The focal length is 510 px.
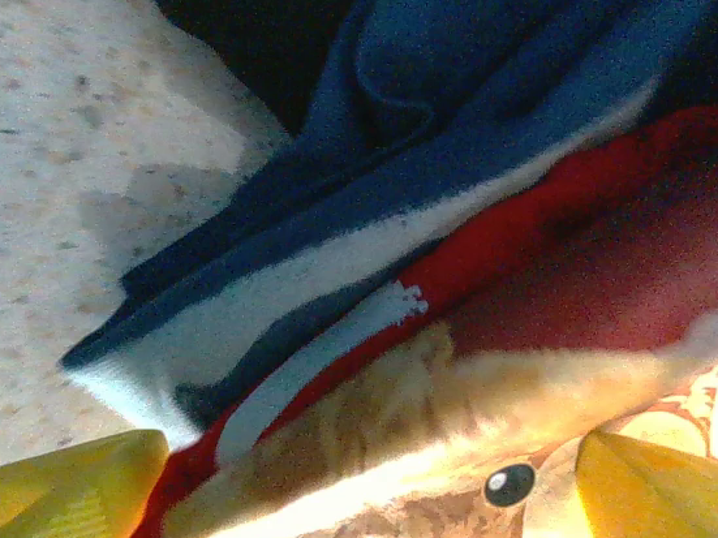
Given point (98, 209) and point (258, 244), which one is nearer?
point (258, 244)

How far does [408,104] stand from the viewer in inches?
3.44

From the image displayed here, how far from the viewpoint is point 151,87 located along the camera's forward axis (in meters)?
0.119

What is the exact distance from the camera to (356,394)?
0.078 m

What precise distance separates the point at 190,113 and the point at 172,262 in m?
0.037

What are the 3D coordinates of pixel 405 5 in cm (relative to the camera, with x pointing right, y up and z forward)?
(0.8, 4.5, 8.6)

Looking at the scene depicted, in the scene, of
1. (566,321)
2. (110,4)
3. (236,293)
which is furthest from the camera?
(110,4)

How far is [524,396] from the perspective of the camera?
0.221 feet

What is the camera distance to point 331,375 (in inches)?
3.22

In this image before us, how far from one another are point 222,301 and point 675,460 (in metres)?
0.078

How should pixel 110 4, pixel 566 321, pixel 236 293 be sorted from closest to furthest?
pixel 566 321
pixel 236 293
pixel 110 4

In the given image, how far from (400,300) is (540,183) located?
0.093 feet

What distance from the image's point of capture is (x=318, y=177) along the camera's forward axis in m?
0.097

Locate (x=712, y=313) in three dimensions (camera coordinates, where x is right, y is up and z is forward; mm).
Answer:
(45, -6, 64)

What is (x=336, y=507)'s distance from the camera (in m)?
0.076

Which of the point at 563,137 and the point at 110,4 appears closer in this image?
the point at 563,137

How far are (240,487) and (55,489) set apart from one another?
25 mm

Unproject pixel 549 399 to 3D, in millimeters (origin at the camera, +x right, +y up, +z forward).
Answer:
(25, -17, 67)

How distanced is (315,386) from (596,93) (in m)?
0.062

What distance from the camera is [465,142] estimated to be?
8.1 cm

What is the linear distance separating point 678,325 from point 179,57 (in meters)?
0.116

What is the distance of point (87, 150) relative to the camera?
116 millimetres

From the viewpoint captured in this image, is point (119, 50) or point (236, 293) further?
point (119, 50)
